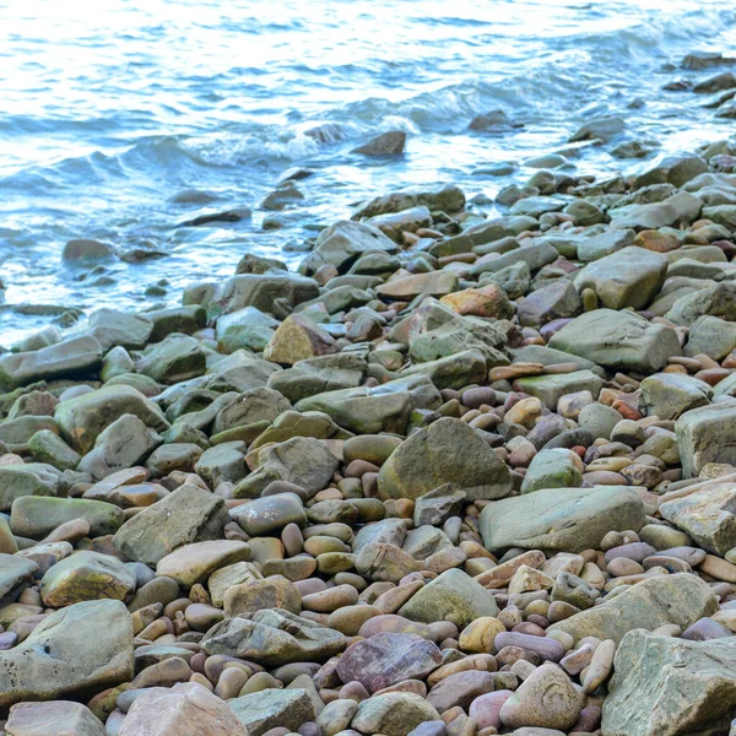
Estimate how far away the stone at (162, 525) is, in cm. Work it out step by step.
Edge pixels: (113, 547), (224, 502)
True size: about 37.2 cm
Size in pixels = sqrt((224 - 113)^2 + (547 - 502)^2) = 120 px
Focal length: about 1000 px
Distance from the camera = focal length * true size / size in pixels = 1000 * 37.2 / 120 = 310.0 cm
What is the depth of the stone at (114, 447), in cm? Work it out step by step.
Edge pixels: (91, 477), (145, 424)
True size: about 29.9 cm
Size in pixels = sqrt((145 - 91)^2 + (477 - 424)^2) = 76 px
Distance from the camera = focal length * true size / size in pixels = 1000 * 29.9 / 76 = 393.4 cm
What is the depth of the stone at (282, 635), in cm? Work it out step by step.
Edge pixels: (202, 637), (347, 638)
True size: about 35.0 cm
Size in pixels = sqrt((347 - 202)^2 + (638 - 637)^2) = 145 px
Distance from the camera = focal length * true size / size in pixels = 1000 * 35.0 / 145 = 241.4 cm
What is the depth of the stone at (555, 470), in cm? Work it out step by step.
Edge pixels: (524, 475), (583, 468)
True size: about 19.0 cm
Size in pixels = sqrt((583 - 524)^2 + (475 - 468)^2) = 59 px
Distance from the camera = focal length * true size / size in pixels = 1000 * 19.0 / 59 = 322.0 cm
